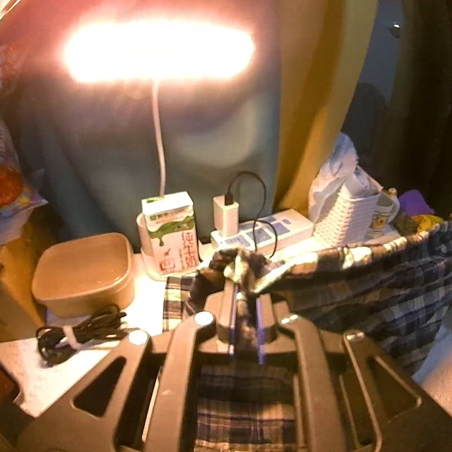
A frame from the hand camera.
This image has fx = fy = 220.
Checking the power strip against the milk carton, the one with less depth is the milk carton.
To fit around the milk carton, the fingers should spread 6.2 cm.
